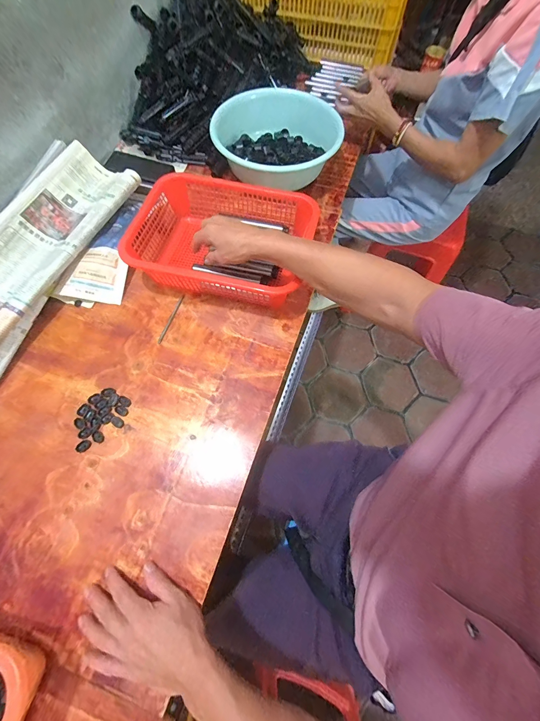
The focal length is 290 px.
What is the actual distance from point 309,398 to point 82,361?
32.30 inches

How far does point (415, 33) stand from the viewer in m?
1.77

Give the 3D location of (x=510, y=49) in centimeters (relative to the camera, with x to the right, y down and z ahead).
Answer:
(40.8, -52.7, 48.8)

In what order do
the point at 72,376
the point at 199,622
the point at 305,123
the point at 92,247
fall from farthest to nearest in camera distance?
the point at 305,123 → the point at 92,247 → the point at 72,376 → the point at 199,622

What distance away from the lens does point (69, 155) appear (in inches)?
23.54

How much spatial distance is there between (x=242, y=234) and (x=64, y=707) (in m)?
0.65

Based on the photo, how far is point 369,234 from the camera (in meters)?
0.91

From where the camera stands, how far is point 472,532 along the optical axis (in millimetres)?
232

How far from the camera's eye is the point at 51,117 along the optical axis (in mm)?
575

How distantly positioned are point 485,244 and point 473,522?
5.517 ft

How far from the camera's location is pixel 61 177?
1.933ft

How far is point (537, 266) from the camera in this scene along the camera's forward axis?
1.39 meters

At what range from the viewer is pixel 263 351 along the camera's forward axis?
0.53m

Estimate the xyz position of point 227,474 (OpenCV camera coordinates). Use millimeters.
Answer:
(-67, 178, 449)

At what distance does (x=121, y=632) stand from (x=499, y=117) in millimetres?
1023

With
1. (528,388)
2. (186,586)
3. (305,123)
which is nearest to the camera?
(528,388)

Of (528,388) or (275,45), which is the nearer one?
(528,388)

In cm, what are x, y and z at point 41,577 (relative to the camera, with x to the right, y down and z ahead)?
(-30.8, 29.2, 38.8)

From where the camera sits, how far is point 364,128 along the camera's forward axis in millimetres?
741

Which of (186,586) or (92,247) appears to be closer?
(186,586)

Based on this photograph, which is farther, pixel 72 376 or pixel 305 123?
pixel 305 123

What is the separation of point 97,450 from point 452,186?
968 millimetres

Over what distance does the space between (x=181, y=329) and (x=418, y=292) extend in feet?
1.33
